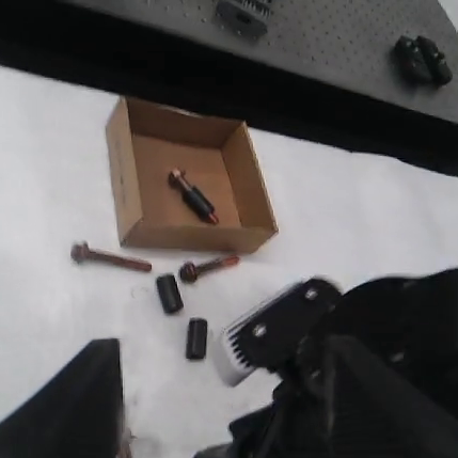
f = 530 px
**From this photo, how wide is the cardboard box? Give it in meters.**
around 0.157 m

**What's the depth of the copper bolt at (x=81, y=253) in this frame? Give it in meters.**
around 0.450 m

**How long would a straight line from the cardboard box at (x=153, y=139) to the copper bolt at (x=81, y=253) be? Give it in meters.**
around 0.182 m

